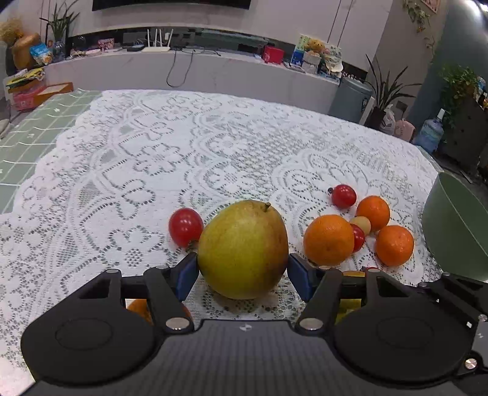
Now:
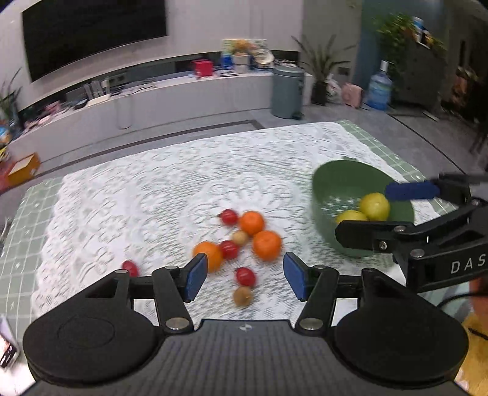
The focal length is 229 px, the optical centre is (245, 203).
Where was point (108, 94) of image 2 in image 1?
[168, 47]
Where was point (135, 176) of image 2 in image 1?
[205, 111]
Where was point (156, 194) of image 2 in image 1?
[235, 138]
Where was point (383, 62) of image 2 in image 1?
[441, 110]
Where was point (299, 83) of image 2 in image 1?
[364, 101]
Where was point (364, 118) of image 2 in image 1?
hidden
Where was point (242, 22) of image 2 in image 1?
[323, 23]
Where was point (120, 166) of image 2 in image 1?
[184, 98]
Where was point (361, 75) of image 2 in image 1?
[416, 115]
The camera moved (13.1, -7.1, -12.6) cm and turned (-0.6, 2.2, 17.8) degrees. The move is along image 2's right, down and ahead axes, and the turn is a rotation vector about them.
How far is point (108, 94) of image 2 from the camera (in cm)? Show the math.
In image 1: (168, 47)
Lens distortion: too large to triangulate
Depth by eye: about 141.0 cm
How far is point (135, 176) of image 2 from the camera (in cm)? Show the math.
In image 1: (205, 111)
Lens distortion: too large to triangulate
Depth by eye: about 50.5 cm
